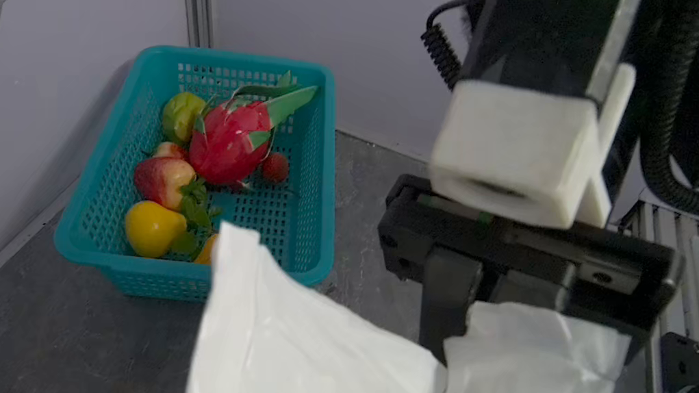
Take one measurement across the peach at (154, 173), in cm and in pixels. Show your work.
Physical size: about 6.2 cm
Opposite edges: (137, 165), (182, 187)
Size in pixels = sqrt((182 - 137)^2 + (187 - 165)^2) = 50 px
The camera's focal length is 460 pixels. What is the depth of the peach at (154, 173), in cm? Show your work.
Distance = focal length * physical size / size in pixels = 460 * 6.2 / 50 = 57.0 cm
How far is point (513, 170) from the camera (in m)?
0.10
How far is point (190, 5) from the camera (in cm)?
74.5
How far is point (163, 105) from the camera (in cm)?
64.8
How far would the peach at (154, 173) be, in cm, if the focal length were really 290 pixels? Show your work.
Distance = focal length * physical size / size in pixels = 290 * 6.2 / 50 = 36.0 cm
